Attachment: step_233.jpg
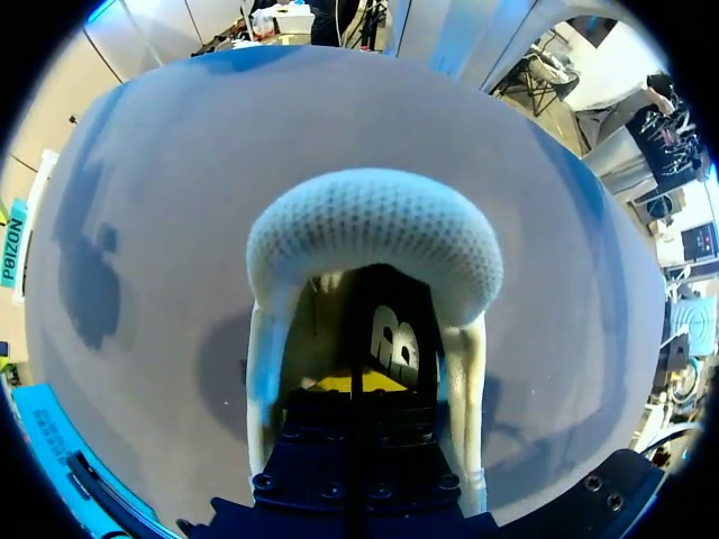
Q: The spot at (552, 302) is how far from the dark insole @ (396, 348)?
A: about 16.5 cm
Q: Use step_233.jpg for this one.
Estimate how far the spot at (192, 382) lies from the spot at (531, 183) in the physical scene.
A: about 33.6 cm
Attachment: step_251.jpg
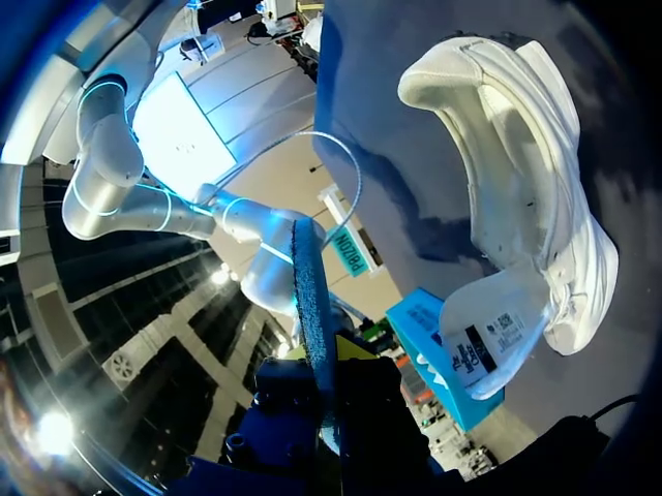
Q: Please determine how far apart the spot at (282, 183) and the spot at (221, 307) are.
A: about 486.5 cm
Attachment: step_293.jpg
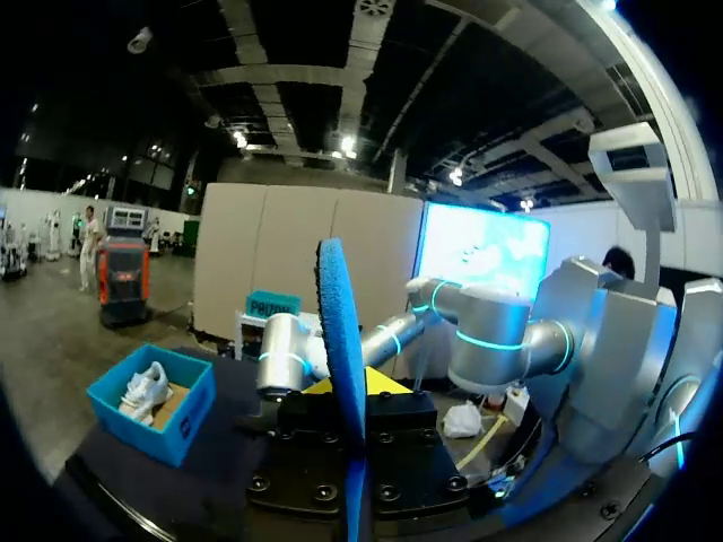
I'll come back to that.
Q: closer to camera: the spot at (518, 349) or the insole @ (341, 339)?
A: the insole @ (341, 339)
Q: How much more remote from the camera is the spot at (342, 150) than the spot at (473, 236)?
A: about 436.0 cm
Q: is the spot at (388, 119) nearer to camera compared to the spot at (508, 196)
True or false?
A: true
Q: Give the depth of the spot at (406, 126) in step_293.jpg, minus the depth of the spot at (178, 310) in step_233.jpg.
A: 461.0 cm
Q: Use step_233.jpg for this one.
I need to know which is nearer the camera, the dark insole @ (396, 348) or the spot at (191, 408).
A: the dark insole @ (396, 348)
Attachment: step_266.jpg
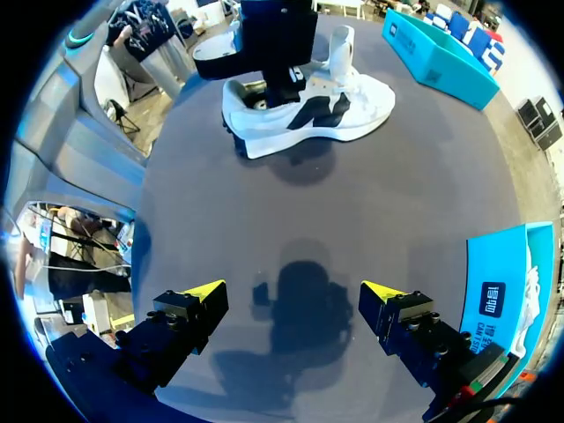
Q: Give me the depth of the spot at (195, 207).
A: about 27.1 cm
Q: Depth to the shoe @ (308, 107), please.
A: about 21.0 cm
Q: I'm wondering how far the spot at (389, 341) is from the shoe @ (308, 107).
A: about 24.9 cm
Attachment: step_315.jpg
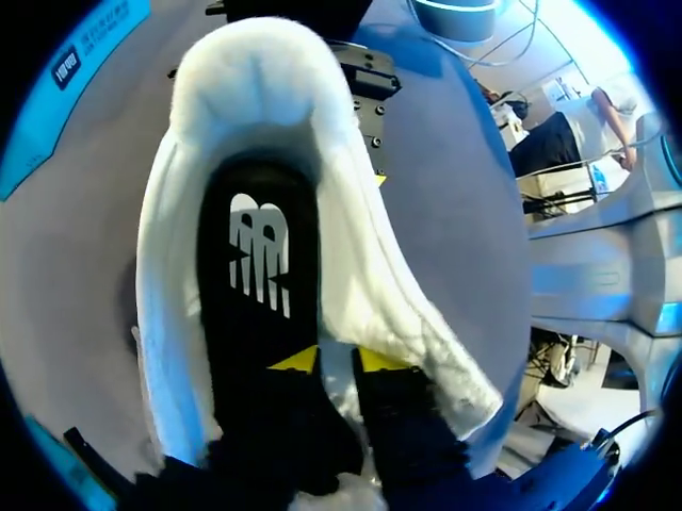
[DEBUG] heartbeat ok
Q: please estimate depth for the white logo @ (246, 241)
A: about 10.0 cm
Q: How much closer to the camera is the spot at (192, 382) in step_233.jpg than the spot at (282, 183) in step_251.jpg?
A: 182.7 cm
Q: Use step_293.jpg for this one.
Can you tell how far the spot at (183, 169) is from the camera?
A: about 528.0 cm
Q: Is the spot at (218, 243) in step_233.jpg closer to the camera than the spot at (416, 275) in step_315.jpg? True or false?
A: true
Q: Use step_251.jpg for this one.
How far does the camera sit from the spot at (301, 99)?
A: about 171.5 cm
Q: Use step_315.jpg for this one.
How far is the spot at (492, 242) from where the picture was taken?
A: about 21.1 cm
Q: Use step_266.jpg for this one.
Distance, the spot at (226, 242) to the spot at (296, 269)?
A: about 10.8 cm
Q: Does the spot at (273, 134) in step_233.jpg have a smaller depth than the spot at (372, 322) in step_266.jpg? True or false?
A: false
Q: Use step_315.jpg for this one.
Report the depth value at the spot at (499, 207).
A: about 22.2 cm
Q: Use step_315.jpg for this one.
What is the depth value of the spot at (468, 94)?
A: about 23.9 cm
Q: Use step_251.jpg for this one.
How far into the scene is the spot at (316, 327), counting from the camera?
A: about 7.0 cm
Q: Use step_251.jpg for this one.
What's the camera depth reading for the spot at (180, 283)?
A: about 445.4 cm
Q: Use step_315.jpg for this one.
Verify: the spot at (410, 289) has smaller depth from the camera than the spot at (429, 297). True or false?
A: true
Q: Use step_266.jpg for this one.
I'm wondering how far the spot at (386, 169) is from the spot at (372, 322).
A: about 24.5 cm
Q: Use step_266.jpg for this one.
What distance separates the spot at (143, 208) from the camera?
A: about 28.0 cm
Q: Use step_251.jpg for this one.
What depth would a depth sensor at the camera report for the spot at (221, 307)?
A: about 547.0 cm
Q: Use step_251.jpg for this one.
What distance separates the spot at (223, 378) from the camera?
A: about 424.5 cm
